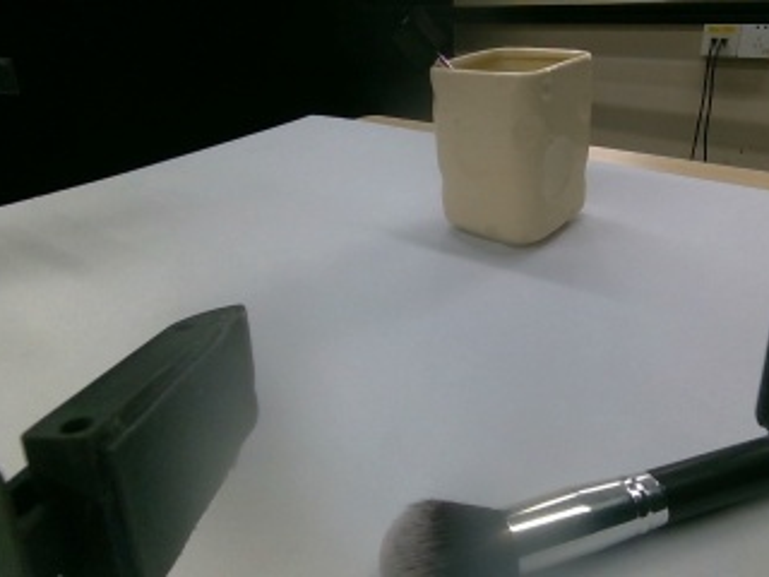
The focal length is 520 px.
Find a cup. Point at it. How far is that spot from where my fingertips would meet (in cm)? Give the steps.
Where the fingertips would meet: at (499, 318), depth ≈ 11.2 cm
Cup: at (515, 135), depth ≈ 29.6 cm
Forward = object depth - fingertip depth = 29.6 - 11.2 = 18.4 cm
Right of the fingertips ≈ 2.4 cm
Down from the fingertips ≈ -9.2 cm
Straight-line distance = √(forward² + right² + down²) = √(18.4² + 2.4² + (-9.2)²) = 20.7 cm
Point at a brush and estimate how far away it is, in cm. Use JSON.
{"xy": [575, 515], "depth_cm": 15.7}
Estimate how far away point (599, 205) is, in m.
0.387
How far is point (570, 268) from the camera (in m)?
0.315
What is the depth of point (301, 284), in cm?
32.3
